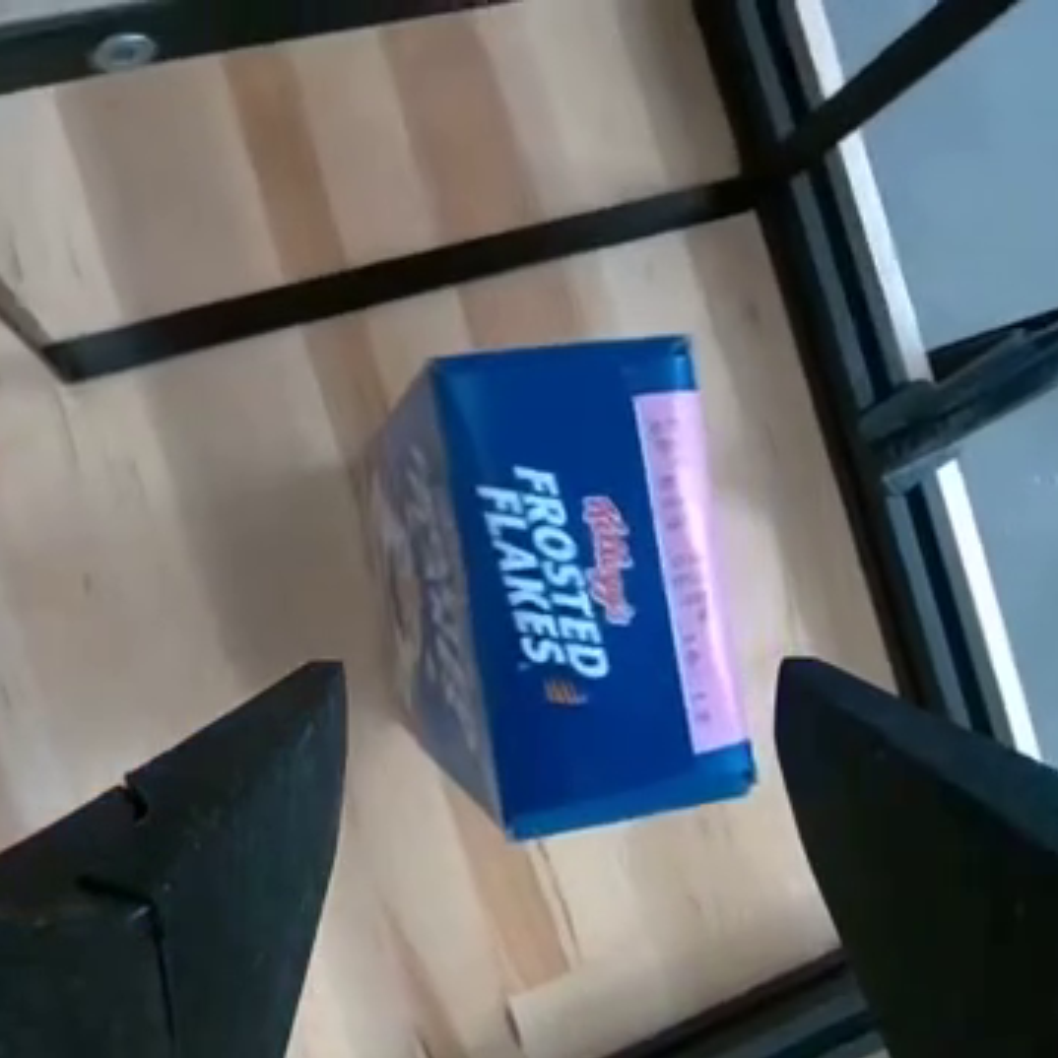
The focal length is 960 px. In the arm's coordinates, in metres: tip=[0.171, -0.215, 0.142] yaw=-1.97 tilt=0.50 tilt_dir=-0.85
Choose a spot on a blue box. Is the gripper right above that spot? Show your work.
Blue box: pixel (539, 515)
Where the gripper would land: (499, 679)
Offset right in the image ≈ 0.005 m
Offset up in the image ≈ 0.024 m
Image right, in the arm's axes = (cos(yaw), sin(yaw)) = (cos(-1.97), sin(-1.97)) = (-0.389, -0.921)
Image up, in the arm's axes = (-sin(yaw), cos(yaw)) = (0.921, -0.389)
Move = offset right × image right + offset up × image up = 0.005 × (-0.389, -0.921) + 0.024 × (0.921, -0.389) = (0.020, -0.014) m
New position = tip + move = (0.171, -0.215) + (0.020, -0.014) = (0.191, -0.229) m
Distance to move = √(0.020² + (-0.014)²) = 0.024 m
Lined up (within 0.02 m)? 0.024 ≥ 0.02, so no
